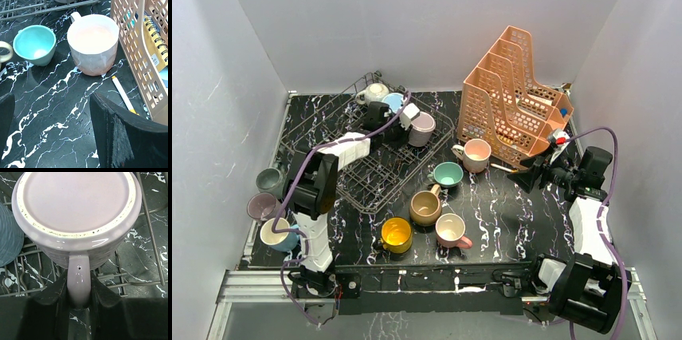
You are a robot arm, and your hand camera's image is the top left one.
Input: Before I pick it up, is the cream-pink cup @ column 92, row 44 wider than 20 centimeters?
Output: no
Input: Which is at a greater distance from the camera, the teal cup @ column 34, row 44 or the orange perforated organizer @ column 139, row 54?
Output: the teal cup
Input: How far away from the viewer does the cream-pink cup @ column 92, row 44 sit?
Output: 28.8 centimeters
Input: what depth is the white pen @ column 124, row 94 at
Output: 30.3 centimeters
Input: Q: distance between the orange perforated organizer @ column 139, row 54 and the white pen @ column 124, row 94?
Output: 7.7 centimeters
